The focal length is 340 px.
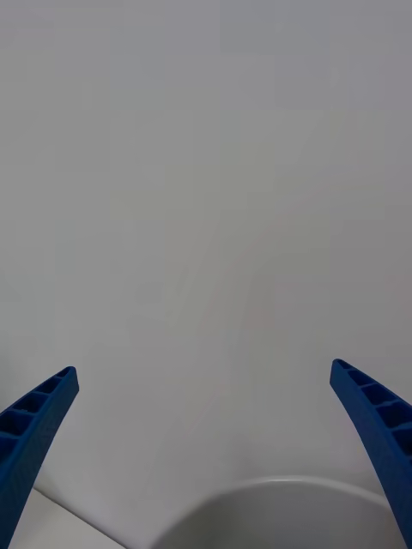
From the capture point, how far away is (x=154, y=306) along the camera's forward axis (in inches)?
9.98

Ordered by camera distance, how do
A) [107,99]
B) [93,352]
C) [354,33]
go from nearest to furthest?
[354,33], [107,99], [93,352]

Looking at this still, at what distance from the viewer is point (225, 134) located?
19.1cm

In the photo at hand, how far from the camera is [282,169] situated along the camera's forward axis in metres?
0.18

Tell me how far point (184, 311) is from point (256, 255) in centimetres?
7.1

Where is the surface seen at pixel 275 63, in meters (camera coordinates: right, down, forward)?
(0.036, -0.107, 0.169)

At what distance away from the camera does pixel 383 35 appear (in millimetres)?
147

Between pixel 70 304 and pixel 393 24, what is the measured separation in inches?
11.28

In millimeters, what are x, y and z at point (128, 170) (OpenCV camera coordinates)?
(-52, -72, 229)

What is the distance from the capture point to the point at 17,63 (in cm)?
24.6

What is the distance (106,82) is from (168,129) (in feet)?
0.18

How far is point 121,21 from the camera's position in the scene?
200mm

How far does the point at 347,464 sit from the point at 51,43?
0.34 meters

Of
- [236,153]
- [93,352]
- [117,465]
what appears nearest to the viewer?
[236,153]

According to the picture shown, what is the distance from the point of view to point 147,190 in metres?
0.23

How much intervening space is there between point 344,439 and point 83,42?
0.30 meters

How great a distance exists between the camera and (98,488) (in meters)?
0.39

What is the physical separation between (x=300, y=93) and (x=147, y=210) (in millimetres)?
118

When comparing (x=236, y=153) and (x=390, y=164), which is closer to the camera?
(x=390, y=164)

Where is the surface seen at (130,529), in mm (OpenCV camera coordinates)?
(-85, 289, 378)

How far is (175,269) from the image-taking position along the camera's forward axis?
0.769 ft

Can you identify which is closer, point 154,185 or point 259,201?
point 259,201

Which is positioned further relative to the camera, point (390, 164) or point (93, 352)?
point (93, 352)
